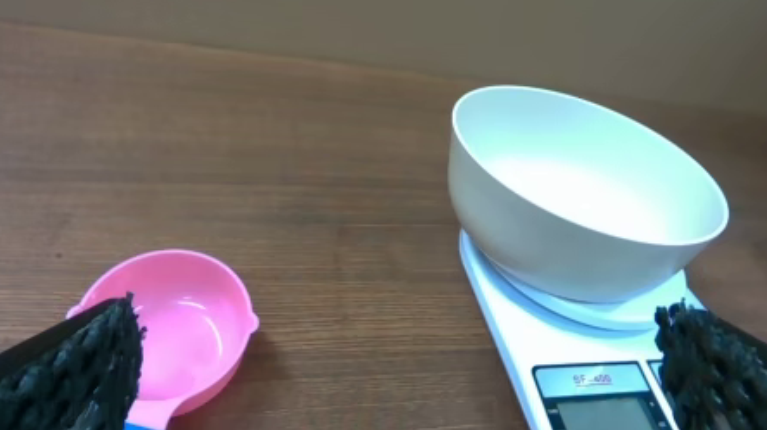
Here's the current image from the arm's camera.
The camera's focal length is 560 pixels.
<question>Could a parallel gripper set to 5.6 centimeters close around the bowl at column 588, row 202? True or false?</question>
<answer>False</answer>
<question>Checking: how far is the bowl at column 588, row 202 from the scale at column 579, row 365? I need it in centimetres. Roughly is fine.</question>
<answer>14 centimeters</answer>
